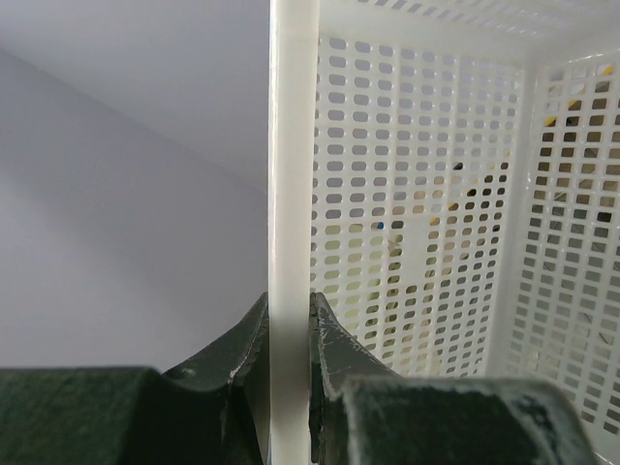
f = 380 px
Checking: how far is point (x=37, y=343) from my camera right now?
566 mm
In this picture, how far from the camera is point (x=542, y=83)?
260 mm
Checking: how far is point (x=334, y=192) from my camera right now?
223 mm
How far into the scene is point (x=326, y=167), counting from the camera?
217 mm
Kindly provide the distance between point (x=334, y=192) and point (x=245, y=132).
576 mm
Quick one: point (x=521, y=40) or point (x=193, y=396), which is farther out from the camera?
point (x=521, y=40)
